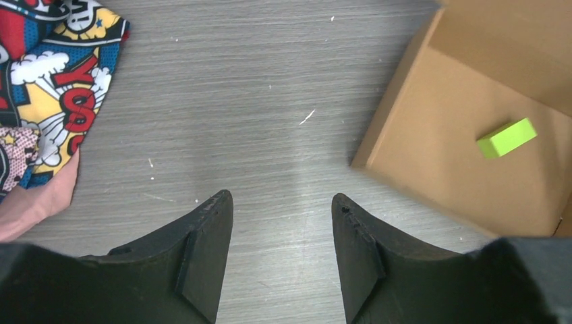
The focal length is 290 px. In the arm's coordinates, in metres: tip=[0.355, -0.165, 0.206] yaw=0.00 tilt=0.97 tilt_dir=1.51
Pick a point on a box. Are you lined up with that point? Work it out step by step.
Box: at (483, 77)
Going straight down, the gripper lands at: (270, 194)
Error right in the picture ≈ 0.261 m
Error up in the picture ≈ 0.142 m
Picture right, in the arm's axes = (cos(yaw), sin(yaw)) = (cos(0.00), sin(0.00)) = (1.000, 0.000)
Picture up, in the arm's axes = (-sin(yaw), cos(yaw)) = (0.000, 1.000)
Move = error right · picture right + error up · picture up = 0.261 · (1.000, 0.000) + 0.142 · (0.000, 1.000) = (0.261, 0.142) m
Target = tip + move = (0.355, -0.165) + (0.261, 0.142) = (0.616, -0.023) m
Length of the move = √(0.261² + 0.142²) = 0.297 m
Lined up (within 0.02 m)? 0.297 ≥ 0.02, so no
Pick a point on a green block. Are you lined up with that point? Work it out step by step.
Green block: at (515, 133)
Going straight down, the gripper lands at: (270, 194)
Error right in the picture ≈ 0.278 m
Error up in the picture ≈ 0.068 m
Picture right, in the arm's axes = (cos(yaw), sin(yaw)) = (cos(0.00), sin(0.00)) = (1.000, 0.000)
Picture up, in the arm's axes = (-sin(yaw), cos(yaw)) = (0.000, 1.000)
Move = error right · picture right + error up · picture up = 0.278 · (1.000, 0.000) + 0.068 · (0.000, 1.000) = (0.278, 0.068) m
Target = tip + move = (0.355, -0.165) + (0.278, 0.068) = (0.633, -0.097) m
Length of the move = √(0.278² + 0.068²) = 0.286 m
Lined up (within 0.02 m)? 0.286 ≥ 0.02, so no
